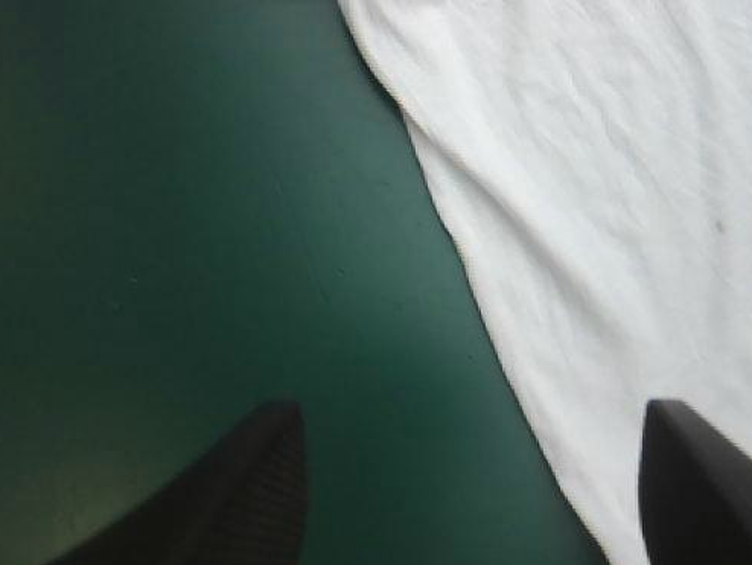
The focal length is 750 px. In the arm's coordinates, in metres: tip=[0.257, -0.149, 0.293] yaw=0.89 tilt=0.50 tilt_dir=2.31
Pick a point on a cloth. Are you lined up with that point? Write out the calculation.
Cloth: at (688, 139)
Going straight down, the gripper lands at: (437, 392)
Error right in the picture ≈ 0.122 m
Error up in the picture ≈ 0.115 m
Picture right, in the arm's axes = (cos(yaw), sin(yaw)) = (cos(0.89), sin(0.89)) = (0.629, 0.777)
Picture up, in the arm's axes = (-sin(yaw), cos(yaw)) = (-0.777, 0.629)
Move = error right * picture right + error up * picture up = 0.122 * (0.629, 0.777) + 0.115 * (-0.777, 0.629) = (-0.013, 0.167) m
New position = tip + move = (0.257, -0.149) + (-0.013, 0.167) = (0.244, 0.018) m
Length of the move = sqrt((-0.013)^2 + 0.167^2) = 0.168 m
Lined up (within 0.02 m)? 0.168 >= 0.02, so no
